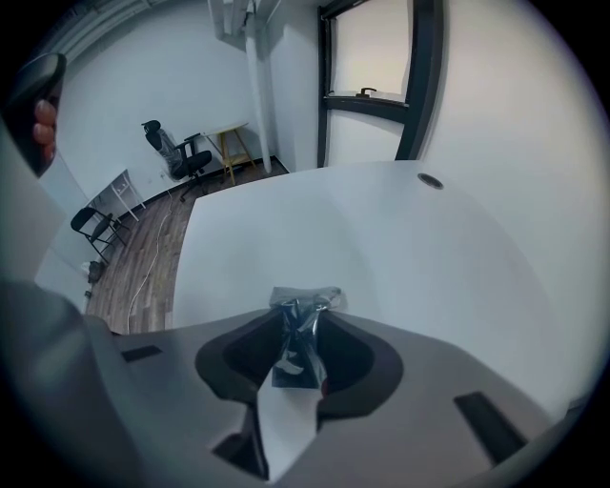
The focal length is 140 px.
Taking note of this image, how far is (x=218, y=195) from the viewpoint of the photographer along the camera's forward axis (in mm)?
231

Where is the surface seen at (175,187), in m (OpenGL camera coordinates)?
(-2.081, 0.883, -1.806)

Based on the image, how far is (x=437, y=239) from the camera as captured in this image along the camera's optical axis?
153 mm

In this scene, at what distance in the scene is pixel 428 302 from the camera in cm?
10.9

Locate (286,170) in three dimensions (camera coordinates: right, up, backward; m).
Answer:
(-0.227, 0.950, -1.797)

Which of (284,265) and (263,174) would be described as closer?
(284,265)

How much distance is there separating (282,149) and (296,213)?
183.2 cm

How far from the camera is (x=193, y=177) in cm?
181.6

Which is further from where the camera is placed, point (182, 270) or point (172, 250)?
point (172, 250)

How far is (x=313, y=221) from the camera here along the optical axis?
0.584 feet

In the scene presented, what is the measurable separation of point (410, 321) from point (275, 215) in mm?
190

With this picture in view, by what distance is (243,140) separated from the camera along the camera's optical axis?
5.682 feet

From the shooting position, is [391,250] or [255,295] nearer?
[255,295]

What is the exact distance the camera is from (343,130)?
94.9 cm

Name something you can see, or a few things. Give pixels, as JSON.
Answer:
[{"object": "crumpled silvery wrapper", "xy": [306, 297]}]

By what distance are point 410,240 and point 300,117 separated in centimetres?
138.2

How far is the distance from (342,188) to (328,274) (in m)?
0.152

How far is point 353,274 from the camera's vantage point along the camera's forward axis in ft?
0.439
